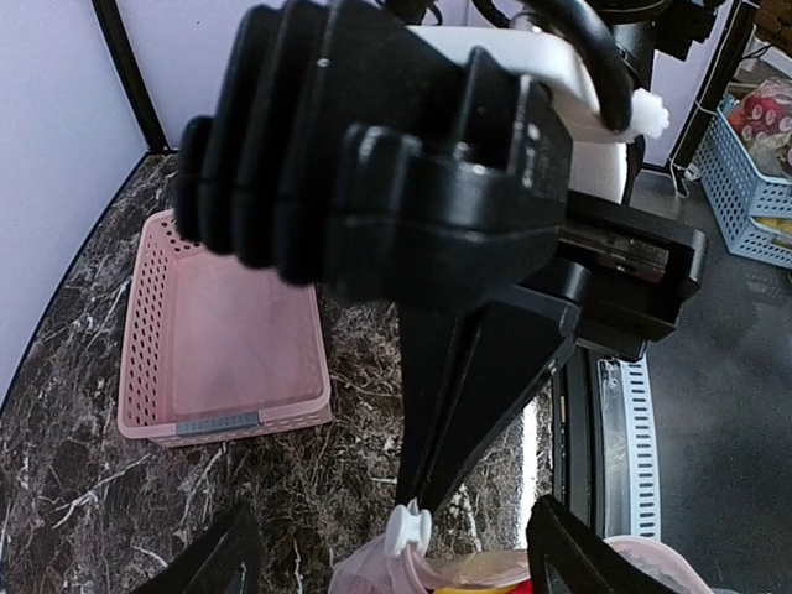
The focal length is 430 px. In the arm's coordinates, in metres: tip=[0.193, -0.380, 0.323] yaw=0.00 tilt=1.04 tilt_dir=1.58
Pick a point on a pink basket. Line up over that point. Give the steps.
Pink basket: pixel (224, 361)
Where the gripper would land: (396, 552)
Gap right in the picture: about -0.193 m
Gap up in the picture: about 0.198 m
Picture right, in the arm's axes = (cos(yaw), sin(yaw)) = (cos(0.00), sin(0.00)) = (1.000, 0.000)
Picture up, in the arm's axes = (-sin(yaw), cos(yaw)) = (0.000, 1.000)
Move = gap right * picture right + gap up * picture up = -0.193 * (1.000, 0.000) + 0.198 * (0.000, 1.000) = (-0.193, 0.198) m
New position = tip + move = (0.193, -0.380) + (-0.193, 0.198) = (0.000, -0.182) m
Length of the move = sqrt((-0.193)^2 + 0.198^2) = 0.277 m
Already lined up (within 0.02 m)? 0.277 >= 0.02, so no
